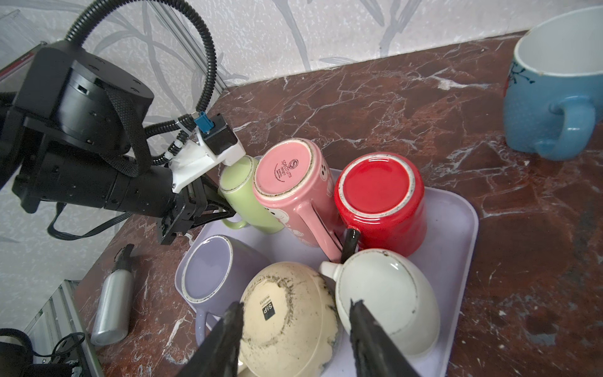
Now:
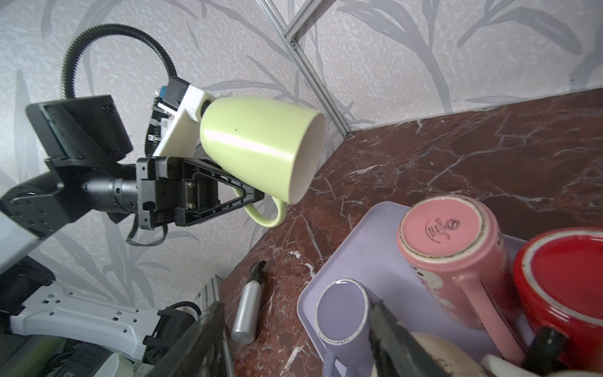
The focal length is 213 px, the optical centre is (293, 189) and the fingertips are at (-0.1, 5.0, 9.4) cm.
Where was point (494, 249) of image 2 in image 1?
[319, 178]
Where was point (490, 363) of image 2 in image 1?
[322, 268]
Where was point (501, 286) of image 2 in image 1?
[329, 208]
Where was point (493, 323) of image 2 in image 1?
[323, 237]
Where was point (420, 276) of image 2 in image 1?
[274, 215]
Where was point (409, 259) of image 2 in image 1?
[261, 201]
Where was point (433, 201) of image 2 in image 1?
[280, 146]
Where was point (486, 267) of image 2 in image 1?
[315, 194]
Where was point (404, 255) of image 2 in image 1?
[257, 199]
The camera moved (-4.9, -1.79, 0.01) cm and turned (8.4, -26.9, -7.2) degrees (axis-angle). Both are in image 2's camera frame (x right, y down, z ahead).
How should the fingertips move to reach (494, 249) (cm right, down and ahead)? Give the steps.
In image 1: (319, 178)
Lens distortion: small
With the camera's turn undone = (319, 178) rotated by (-8.4, 26.9, 7.2) degrees = (436, 222)
Disparity in x = 436 - 494 = -58 px
Pixels from centre = 436 - 293 = 143 px
Depth = (focal length · move right - pixels from centre · move ahead) / disparity = (213 · (-4.9) - 143 · 0.01) / (-58) = (-1043.7 - 1.43) / (-58) = -1045.13 / (-58) = 18.0 cm
Right of the camera ≈ 17.1 cm
Down from the camera ≈ 4.7 cm
Offset = (right, down, depth) - fingertips = (17.1, 4.7, 18.0) - (-0.1, 5.0, 9.4) = (17.2, -0.3, 8.6) cm
Would the fingertips close on that exact spot? no
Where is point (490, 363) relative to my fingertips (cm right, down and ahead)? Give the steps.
In image 1: (322, 268)
Lens distortion: small
With the camera's turn undone = (322, 268) rotated by (-8.4, 26.9, 7.2) degrees = (431, 338)
Disparity in x = 431 - 490 = -59 px
Pixels from centre = 431 - 293 = 138 px
Depth = (focal length · move right - pixels from centre · move ahead) / disparity = (213 · (-4.9) - 138 · 0.01) / (-59) = (-1043.7 - 1.38) / (-59) = -1045.08 / (-59) = 17.7 cm
Right of the camera ≈ 16.5 cm
Down from the camera ≈ 13.6 cm
Offset = (right, down, depth) - fingertips = (16.5, 13.6, 17.7) - (-0.1, 5.0, 9.4) = (16.6, 8.6, 8.3) cm
Would the fingertips close on that exact spot? no
